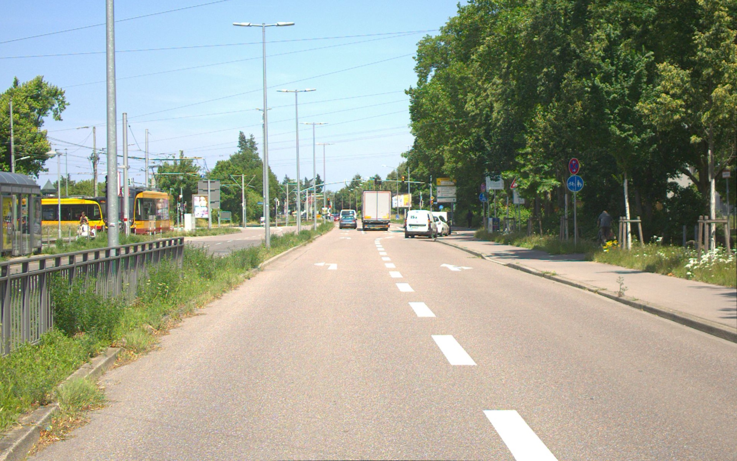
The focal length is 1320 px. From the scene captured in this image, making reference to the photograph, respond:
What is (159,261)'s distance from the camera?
19762 mm

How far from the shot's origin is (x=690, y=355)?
14168 mm

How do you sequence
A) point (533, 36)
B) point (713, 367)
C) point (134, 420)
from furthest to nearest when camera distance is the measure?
point (533, 36), point (713, 367), point (134, 420)

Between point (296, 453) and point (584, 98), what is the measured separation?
176 ft

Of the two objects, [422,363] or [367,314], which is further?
[367,314]

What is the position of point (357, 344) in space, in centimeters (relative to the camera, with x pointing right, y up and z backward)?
(-10, -135, -1514)

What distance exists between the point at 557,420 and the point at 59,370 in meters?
4.39

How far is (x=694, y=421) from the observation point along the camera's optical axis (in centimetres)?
980

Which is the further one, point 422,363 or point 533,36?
point 533,36

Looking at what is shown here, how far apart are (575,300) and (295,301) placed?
4.82 meters

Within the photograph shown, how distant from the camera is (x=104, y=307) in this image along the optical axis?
1361 cm

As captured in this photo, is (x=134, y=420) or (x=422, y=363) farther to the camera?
(x=422, y=363)

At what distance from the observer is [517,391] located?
11.3 m

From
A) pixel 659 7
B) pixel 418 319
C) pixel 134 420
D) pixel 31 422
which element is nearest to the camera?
pixel 31 422

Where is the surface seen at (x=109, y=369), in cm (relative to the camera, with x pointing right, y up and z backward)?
(-232, -129, -1187)

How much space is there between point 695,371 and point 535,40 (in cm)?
5213

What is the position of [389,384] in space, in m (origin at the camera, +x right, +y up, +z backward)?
(0.21, -1.39, -11.66)

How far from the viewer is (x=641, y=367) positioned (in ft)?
43.1

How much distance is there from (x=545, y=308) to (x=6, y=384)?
39.6 feet

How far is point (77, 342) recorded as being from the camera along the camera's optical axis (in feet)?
42.1

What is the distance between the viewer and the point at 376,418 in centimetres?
975

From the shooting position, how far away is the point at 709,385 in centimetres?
1186

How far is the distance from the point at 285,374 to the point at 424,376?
50.9 inches
